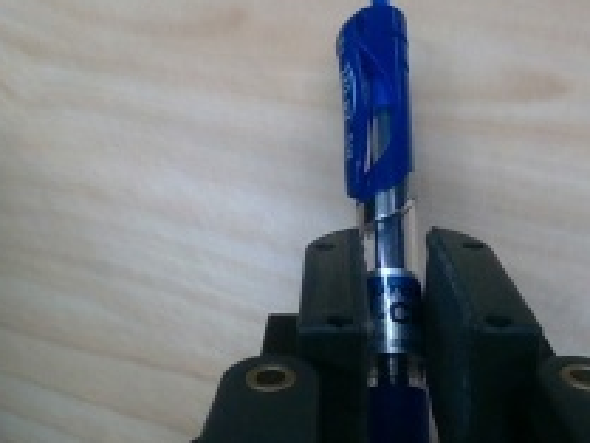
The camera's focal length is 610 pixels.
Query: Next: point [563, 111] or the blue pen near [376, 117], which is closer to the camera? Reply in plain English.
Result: It looks like the blue pen near [376, 117] is nearer.
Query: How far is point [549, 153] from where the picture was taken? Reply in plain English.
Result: Close to 14.7 cm.
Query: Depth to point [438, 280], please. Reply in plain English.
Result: 9.3 cm, roughly.
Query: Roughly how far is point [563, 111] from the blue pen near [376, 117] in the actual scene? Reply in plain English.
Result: Around 5.8 cm.
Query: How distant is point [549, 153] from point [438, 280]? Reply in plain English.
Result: It's about 7.2 cm.
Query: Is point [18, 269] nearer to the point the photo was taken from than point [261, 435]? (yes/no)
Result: No
